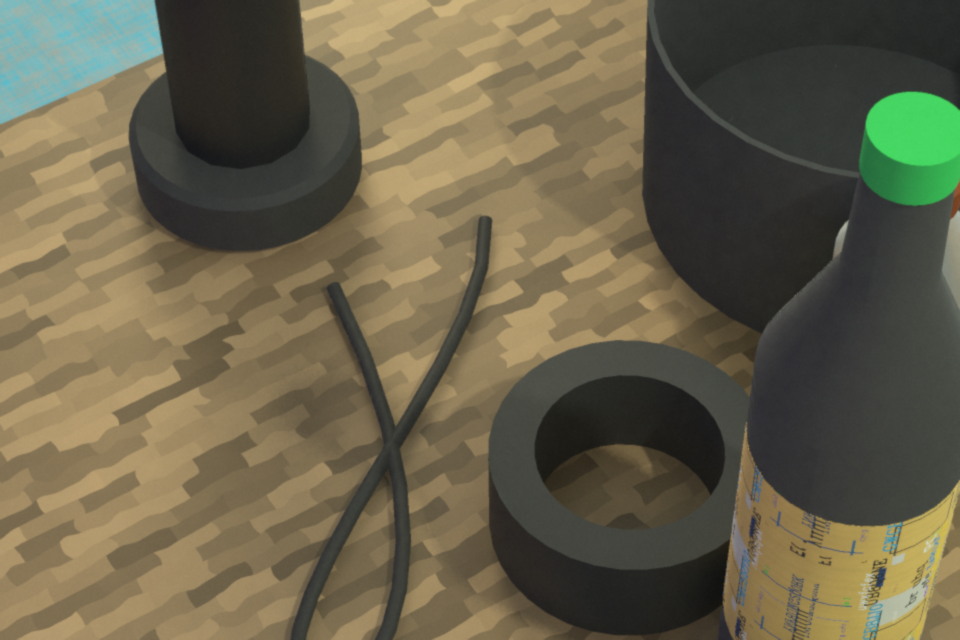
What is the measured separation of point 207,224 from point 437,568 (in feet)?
0.661

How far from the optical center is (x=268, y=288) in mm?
1023

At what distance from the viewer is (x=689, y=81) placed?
1.085 m

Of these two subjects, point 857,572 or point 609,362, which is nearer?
point 857,572

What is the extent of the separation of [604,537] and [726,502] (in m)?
0.051

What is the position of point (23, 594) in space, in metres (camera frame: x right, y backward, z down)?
(-0.185, -0.922, 0.111)

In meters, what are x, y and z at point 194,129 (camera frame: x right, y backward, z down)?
(-0.127, -1.012, -0.085)

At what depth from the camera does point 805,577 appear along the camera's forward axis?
790 millimetres

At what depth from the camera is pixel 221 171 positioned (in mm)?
1021

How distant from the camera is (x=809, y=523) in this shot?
765 mm

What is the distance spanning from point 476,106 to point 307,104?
0.101 metres

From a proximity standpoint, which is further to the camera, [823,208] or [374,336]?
[374,336]

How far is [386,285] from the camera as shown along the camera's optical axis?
1.023 metres

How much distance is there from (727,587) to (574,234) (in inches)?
9.45

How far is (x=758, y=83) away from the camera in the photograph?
43.16 inches

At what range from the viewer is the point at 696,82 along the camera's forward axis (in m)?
1.091

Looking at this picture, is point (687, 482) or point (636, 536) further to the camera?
point (687, 482)
